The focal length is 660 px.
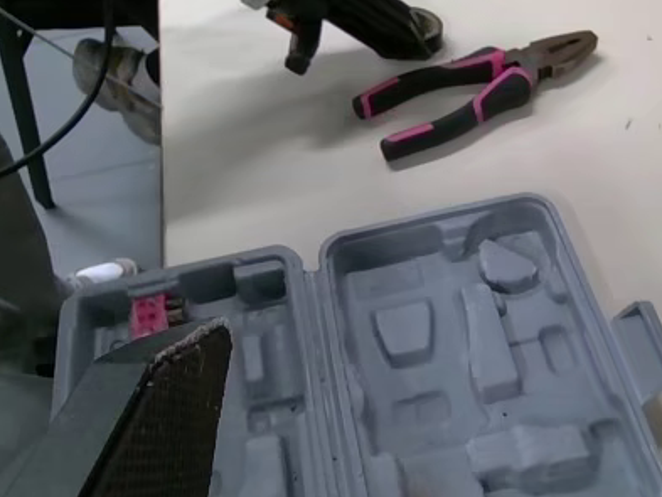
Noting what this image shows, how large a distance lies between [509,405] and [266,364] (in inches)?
4.42

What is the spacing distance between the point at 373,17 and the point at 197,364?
35.2cm

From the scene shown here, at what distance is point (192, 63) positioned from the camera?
470 millimetres

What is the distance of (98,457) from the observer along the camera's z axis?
0.204 ft

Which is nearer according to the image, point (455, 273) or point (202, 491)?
point (202, 491)

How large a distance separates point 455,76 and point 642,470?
0.253 m

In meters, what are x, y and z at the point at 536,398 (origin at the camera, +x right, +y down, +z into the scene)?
(0.089, 0.065, 0.275)

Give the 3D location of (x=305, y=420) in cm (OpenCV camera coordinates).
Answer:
(-1.1, 7.3, 28.1)

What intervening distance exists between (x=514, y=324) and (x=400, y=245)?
71 mm

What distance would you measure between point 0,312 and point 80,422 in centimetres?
81.2

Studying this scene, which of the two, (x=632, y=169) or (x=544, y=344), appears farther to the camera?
(x=632, y=169)

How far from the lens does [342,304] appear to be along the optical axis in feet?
1.058

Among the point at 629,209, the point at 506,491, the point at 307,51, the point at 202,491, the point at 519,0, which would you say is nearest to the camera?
the point at 202,491

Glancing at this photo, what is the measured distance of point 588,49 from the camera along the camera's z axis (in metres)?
0.401

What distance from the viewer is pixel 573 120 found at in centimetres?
38.7

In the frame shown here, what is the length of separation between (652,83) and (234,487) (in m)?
0.339

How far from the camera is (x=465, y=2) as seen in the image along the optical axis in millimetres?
470

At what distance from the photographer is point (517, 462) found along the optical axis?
0.259m

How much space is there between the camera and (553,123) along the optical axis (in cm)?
38.7

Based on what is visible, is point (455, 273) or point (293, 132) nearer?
point (455, 273)

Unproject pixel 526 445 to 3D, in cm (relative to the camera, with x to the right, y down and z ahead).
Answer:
(8.0, 8.1, 26.1)

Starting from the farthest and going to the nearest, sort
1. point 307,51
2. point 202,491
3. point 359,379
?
point 307,51 → point 359,379 → point 202,491

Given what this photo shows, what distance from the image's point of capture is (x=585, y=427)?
10.37 inches
